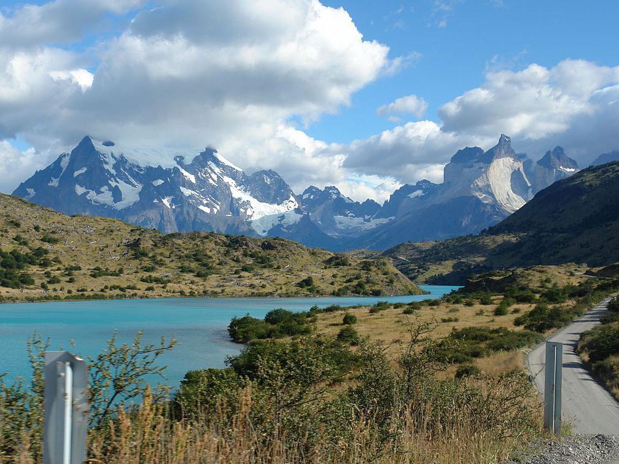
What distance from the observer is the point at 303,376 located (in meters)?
9.71

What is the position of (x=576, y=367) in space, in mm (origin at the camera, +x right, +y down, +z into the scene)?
(15352, 7839, 28816)

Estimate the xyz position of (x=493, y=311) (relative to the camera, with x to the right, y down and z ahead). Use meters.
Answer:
(26.47, 11.48, 72.10)

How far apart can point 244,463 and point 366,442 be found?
2565 millimetres

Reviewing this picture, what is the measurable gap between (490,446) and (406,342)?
3456cm

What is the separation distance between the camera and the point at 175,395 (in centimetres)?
1265

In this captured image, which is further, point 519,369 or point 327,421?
point 519,369

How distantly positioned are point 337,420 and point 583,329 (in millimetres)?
43606

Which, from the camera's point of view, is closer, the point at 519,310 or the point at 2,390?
the point at 2,390

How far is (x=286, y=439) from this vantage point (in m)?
8.16

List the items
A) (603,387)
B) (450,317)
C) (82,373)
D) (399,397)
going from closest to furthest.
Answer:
(82,373) < (399,397) < (603,387) < (450,317)

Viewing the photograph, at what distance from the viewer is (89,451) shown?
6.11 metres

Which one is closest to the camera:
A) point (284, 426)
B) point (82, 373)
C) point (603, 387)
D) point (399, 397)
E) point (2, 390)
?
point (82, 373)

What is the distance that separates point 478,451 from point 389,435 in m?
1.88

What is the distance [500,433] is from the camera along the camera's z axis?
1083 centimetres

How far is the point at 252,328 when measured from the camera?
205ft

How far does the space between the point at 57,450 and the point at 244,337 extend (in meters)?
56.9

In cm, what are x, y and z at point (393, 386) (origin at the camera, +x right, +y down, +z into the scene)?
(189, 350, 1130)

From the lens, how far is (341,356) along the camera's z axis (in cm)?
3287

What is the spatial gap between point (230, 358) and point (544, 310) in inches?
1592

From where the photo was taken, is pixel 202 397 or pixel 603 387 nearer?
pixel 202 397

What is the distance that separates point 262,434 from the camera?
7964mm

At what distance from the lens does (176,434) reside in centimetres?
729
